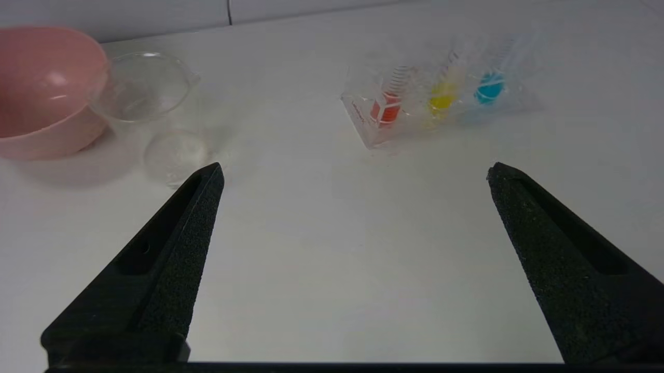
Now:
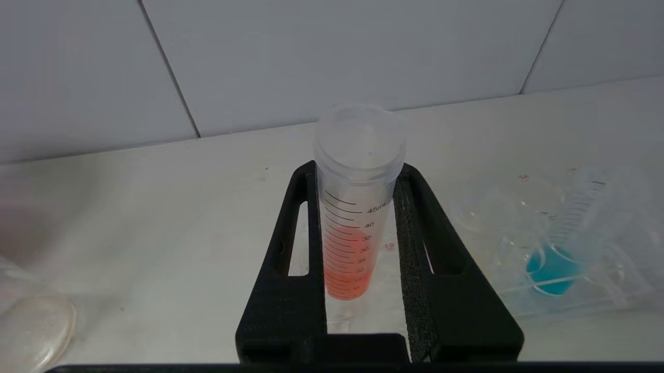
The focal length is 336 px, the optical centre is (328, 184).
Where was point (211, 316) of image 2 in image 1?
[299, 132]
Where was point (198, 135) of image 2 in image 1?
[230, 23]
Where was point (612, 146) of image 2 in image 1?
[518, 27]
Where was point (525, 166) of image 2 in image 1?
[470, 39]
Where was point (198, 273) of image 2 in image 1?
[280, 110]
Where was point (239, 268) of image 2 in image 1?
[306, 105]
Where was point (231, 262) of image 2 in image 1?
[299, 102]
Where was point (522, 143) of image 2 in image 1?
[467, 25]
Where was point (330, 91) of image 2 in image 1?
out of view
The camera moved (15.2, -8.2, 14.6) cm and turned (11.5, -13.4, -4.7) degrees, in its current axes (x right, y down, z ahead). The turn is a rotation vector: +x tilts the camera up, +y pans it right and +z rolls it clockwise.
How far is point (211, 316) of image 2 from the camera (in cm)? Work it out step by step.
Same point in image 1: (299, 132)
Lens distortion: small
Without the rotation = (299, 132) rotated by (-11.5, 13.4, 4.7) degrees = (380, 201)
Disparity in x = 380 − 211 = 169 px
Pixels from centre = 380 − 328 = 52 px
Depth = (focal length × move right − pixels from centre × move ahead) ÷ disparity = (336 × 15.2 − 52 × 14.6) ÷ 169 = (5107.2 − 759.2) ÷ 169 = 4348 ÷ 169 = 25.7 cm
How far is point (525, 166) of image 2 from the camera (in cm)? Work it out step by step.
Same point in image 1: (470, 39)
Lens distortion: small
Without the rotation = (470, 39) rotated by (-11.5, 13.4, 4.7) degrees = (571, 115)
Disparity in y = 115 − 166 = -51 px
Pixels from centre = 115 − 184 = -69 px
Depth = (focal length × move down − pixels from centre × move ahead) ÷ disparity = (336 × (-8.2) − (-69) × 14.6) ÷ (-51) = (-2755.2 − (-1007.4)) ÷ (-51) = -1747.8 ÷ (-51) = 34.3 cm
